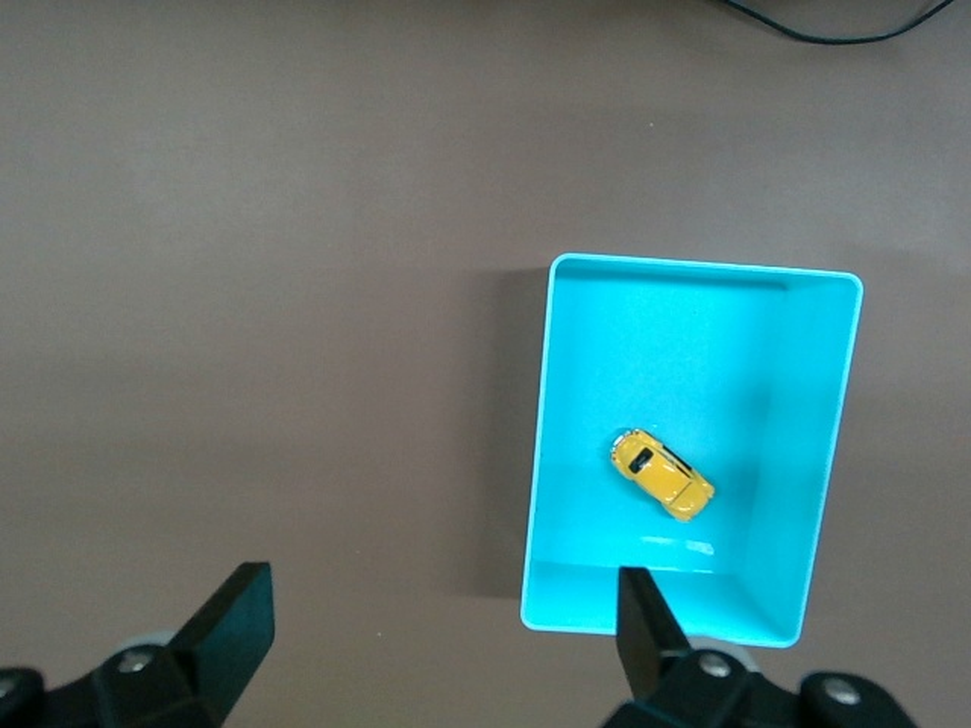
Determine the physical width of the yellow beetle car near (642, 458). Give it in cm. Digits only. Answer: 4.2
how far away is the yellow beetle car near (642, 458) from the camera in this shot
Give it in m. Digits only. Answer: 0.544
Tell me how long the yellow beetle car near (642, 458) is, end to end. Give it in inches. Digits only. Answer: 4.1
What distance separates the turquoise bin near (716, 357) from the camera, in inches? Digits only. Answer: 21.9
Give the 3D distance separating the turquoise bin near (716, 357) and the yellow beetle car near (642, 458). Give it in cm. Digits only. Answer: 12.1
